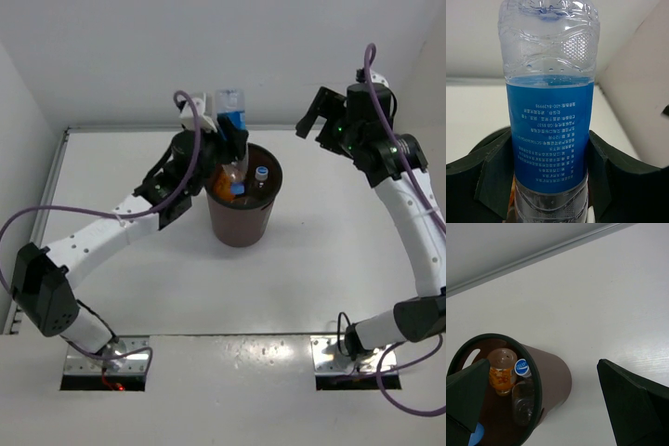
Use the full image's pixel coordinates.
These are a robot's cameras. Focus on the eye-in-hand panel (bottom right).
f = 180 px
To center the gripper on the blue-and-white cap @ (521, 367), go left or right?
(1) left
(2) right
1
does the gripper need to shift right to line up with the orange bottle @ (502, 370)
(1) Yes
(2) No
2
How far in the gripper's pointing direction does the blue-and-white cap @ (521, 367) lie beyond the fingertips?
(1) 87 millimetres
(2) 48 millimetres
1
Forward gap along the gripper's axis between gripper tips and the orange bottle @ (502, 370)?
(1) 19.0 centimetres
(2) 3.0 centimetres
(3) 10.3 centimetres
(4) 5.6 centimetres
3
